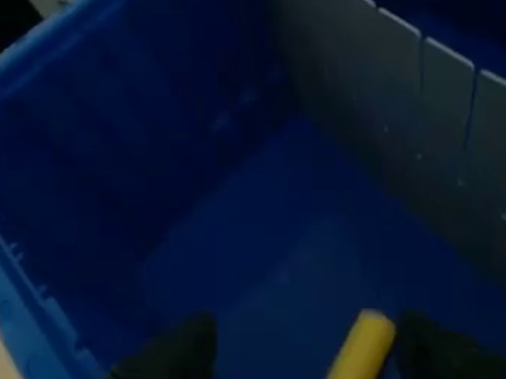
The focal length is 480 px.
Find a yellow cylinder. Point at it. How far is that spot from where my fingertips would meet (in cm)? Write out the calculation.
Where the fingertips would meet: at (311, 331), depth ≈ 11.0 cm
Yellow cylinder: at (360, 359), depth ≈ 32.6 cm
Forward = object depth − fingertip depth = 32.6 − 11.0 = 21.6 cm
Right of the fingertips ≈ 5.4 cm
Down from the fingertips ≈ 5.7 cm
Straight-line distance = √(forward² + right² + down²) = √(21.6² + 5.4² + 5.7²) = 23.0 cm
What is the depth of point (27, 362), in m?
0.185
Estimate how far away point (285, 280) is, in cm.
39.1
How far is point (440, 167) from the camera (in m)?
0.292
